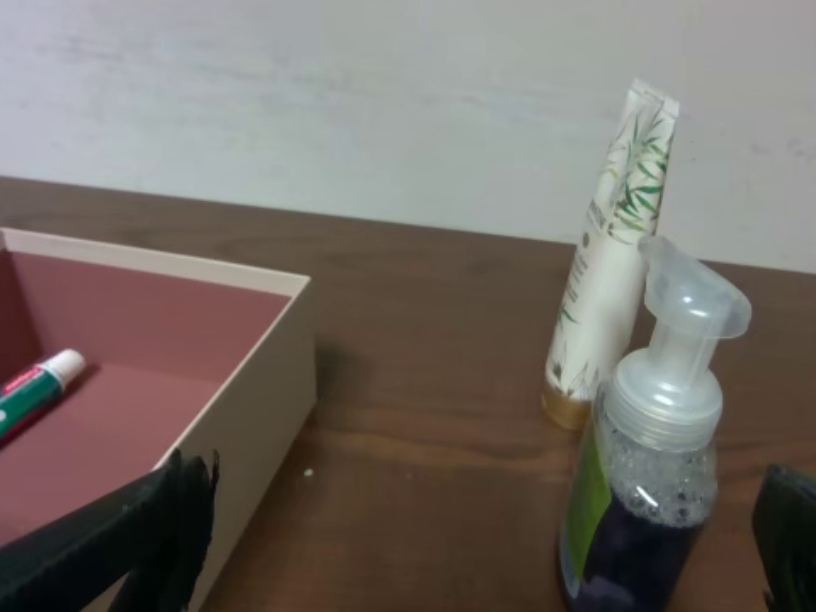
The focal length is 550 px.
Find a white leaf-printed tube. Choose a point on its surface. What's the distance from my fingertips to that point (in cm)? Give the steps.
Where the fingertips would meet: at (479, 506), depth ≈ 9.5 cm
White leaf-printed tube: at (594, 325), depth ≈ 31.8 cm
Ahead = object depth - fingertip depth = 31.8 - 9.5 = 22.3 cm
Right of the fingertips ≈ 6.5 cm
Down from the fingertips ≈ -2.2 cm
Distance = √(ahead² + right² + down²) = √(22.3² + 6.5² + (-2.2)²) = 23.3 cm
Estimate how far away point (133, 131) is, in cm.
56.7
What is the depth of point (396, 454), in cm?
32.5
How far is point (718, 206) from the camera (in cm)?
58.4
